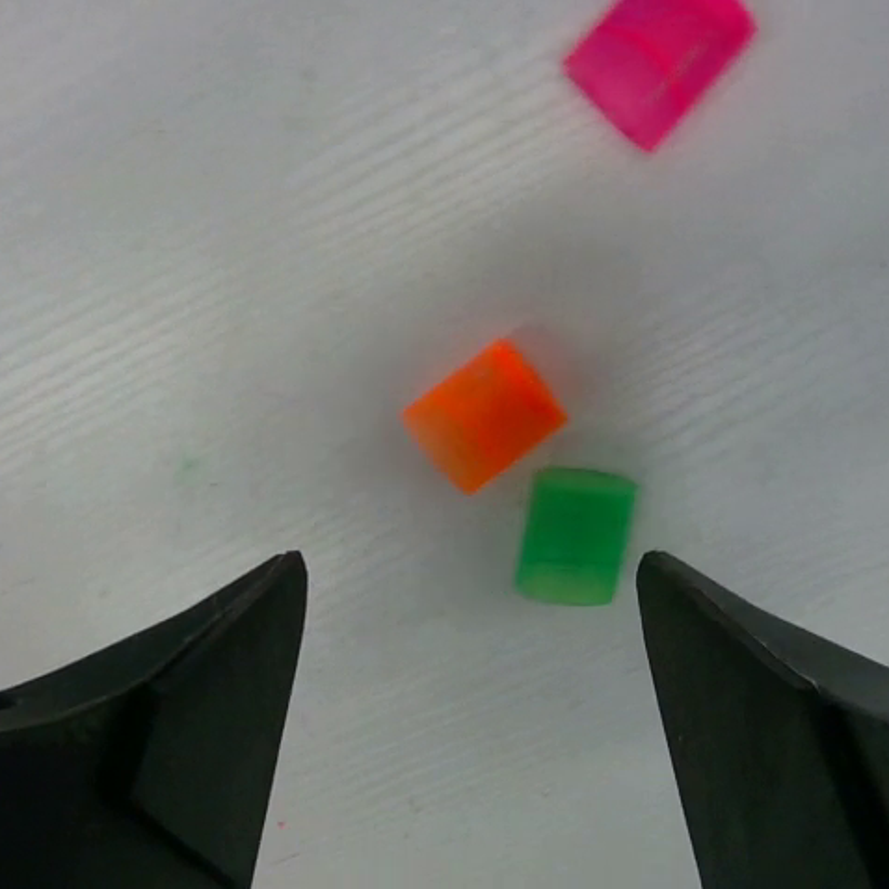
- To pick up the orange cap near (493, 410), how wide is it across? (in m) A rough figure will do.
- Around 0.03 meters, I'd say.
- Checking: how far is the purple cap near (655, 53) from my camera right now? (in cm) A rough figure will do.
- Somewhere near 15 centimeters.
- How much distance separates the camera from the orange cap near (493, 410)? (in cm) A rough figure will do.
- Roughly 17 centimeters from the viewpoint.
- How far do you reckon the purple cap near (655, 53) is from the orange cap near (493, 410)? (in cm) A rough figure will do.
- Roughly 8 centimeters.
